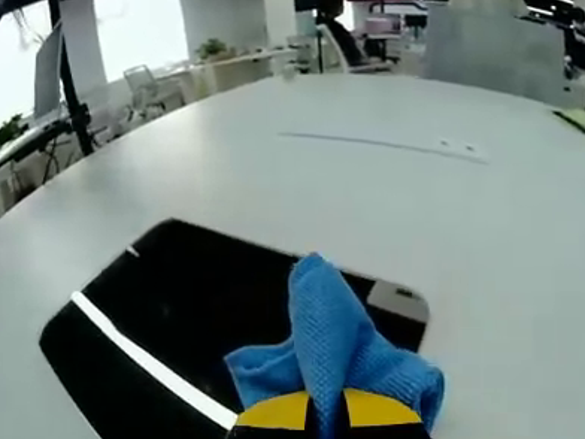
Prompt: Is the camera closer to point (530, 233) than to point (87, 199)?
Response: Yes.

Prompt: Where in the image do you see the blue cleaning cloth, and how far from the camera (in meters)?
Response: (335, 342), 0.113 m

Prompt: Guess how far the white counter @ (532, 230) is from the lens. Use meters. Digits only.
Response: 0.201

Prompt: Which is at less depth: point (506, 224) or point (352, 356)?
Response: point (352, 356)

